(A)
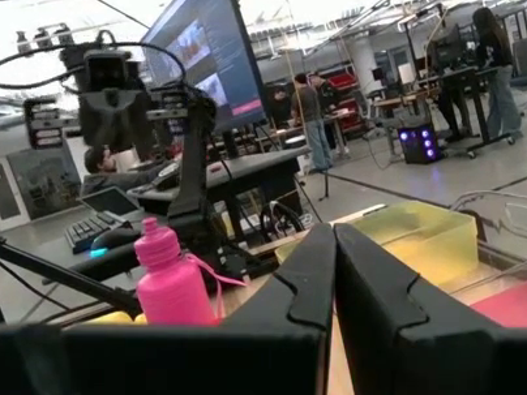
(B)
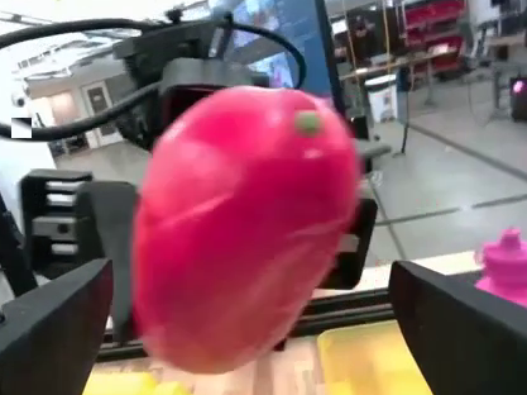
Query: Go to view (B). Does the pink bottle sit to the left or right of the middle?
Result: Right
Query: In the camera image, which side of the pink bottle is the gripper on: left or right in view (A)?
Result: Right
